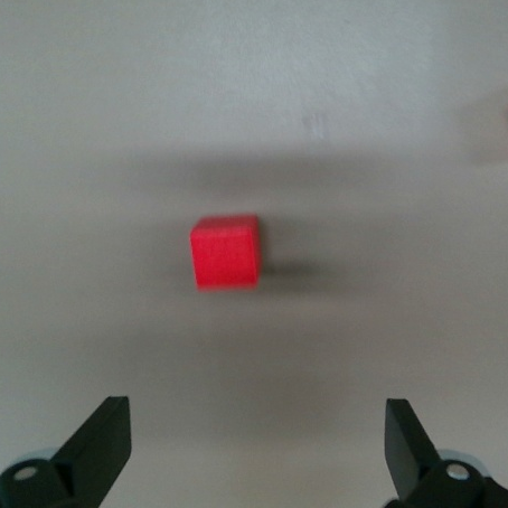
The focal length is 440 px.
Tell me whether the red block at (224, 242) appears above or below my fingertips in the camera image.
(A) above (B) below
A
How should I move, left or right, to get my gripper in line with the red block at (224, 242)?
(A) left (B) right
A
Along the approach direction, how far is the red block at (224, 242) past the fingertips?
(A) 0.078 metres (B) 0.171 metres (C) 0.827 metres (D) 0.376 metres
B
